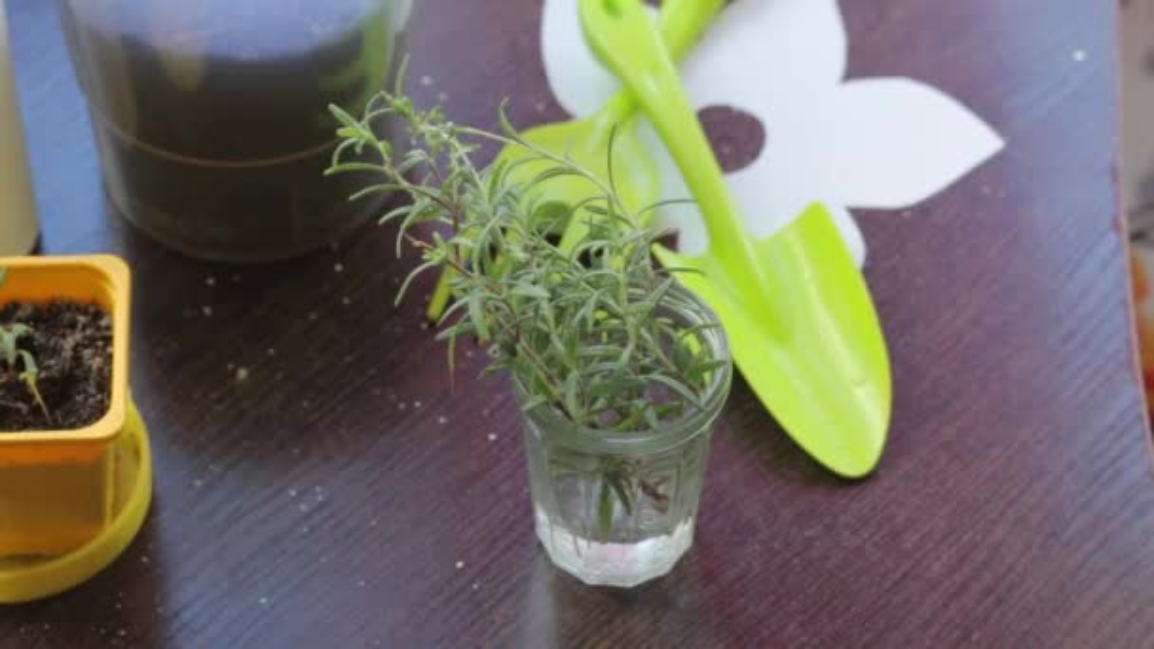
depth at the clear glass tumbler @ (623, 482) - 84.7 centimetres
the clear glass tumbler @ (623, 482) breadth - 7.6 centimetres
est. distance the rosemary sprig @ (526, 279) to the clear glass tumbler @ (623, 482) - 8.7 centimetres
